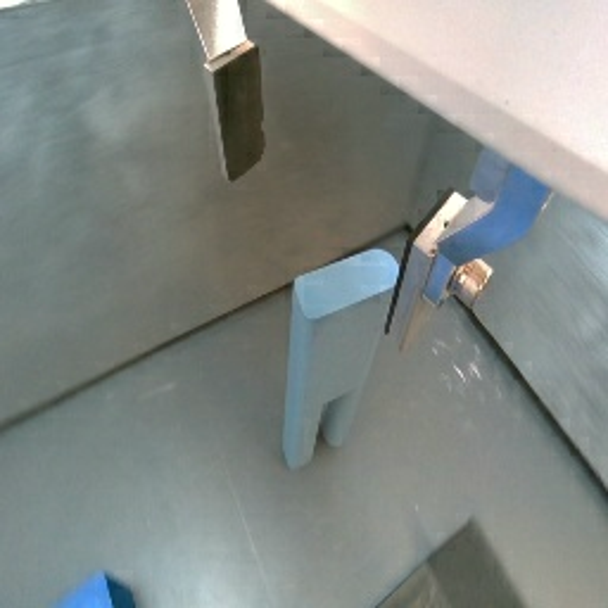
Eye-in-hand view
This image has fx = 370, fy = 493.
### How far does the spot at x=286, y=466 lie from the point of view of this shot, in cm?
28.3 centimetres, roughly.

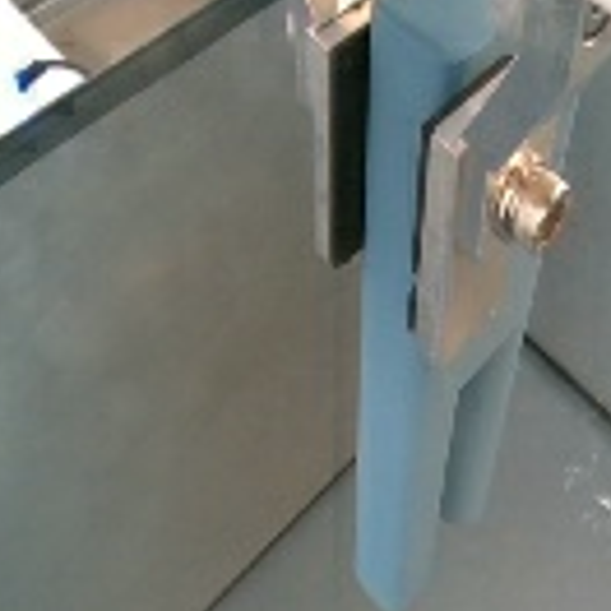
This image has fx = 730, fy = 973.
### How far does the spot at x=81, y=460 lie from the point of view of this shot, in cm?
39.1 centimetres, roughly.

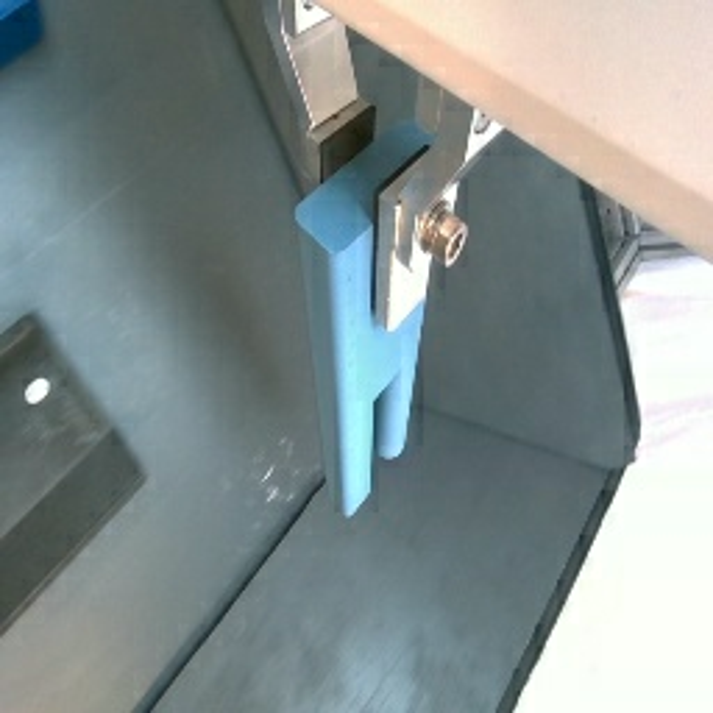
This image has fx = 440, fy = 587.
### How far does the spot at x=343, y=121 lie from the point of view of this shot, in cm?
13.1 centimetres, roughly.

